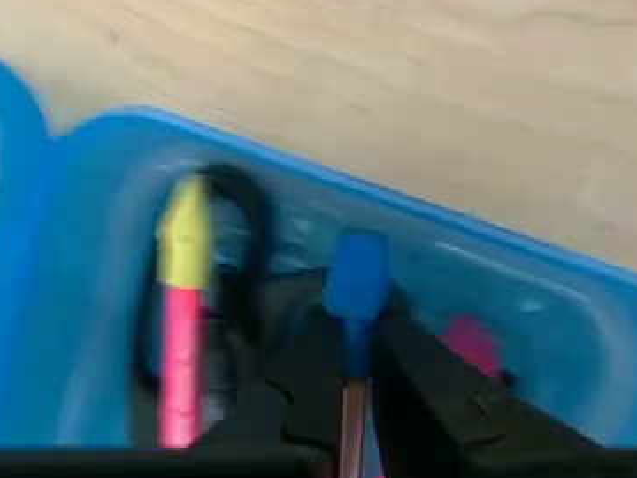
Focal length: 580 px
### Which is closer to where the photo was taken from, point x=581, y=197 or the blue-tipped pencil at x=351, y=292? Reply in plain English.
Comparing point x=581, y=197 with the blue-tipped pencil at x=351, y=292, the nearer to the camera is the blue-tipped pencil at x=351, y=292.

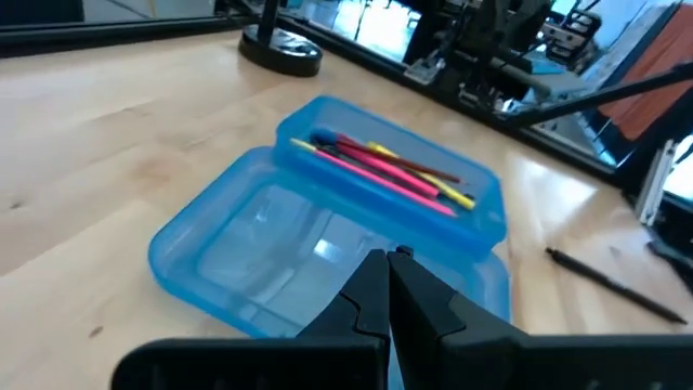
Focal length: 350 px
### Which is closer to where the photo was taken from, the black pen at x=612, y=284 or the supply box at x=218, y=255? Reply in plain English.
Comparing the black pen at x=612, y=284 with the supply box at x=218, y=255, the nearer to the camera is the supply box.

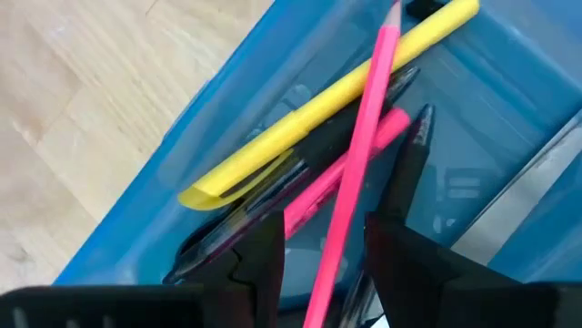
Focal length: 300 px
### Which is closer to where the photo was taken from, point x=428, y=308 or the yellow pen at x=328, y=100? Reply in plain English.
Comparing point x=428, y=308 with the yellow pen at x=328, y=100, the nearer to the camera is point x=428, y=308.

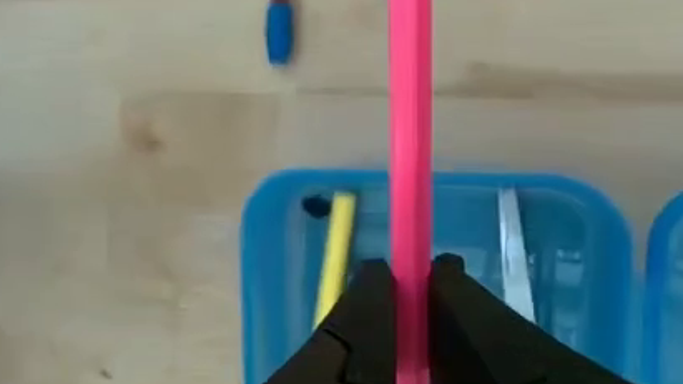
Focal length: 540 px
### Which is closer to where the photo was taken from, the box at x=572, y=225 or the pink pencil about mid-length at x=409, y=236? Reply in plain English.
Comparing the box at x=572, y=225 with the pink pencil about mid-length at x=409, y=236, the nearer to the camera is the pink pencil about mid-length.

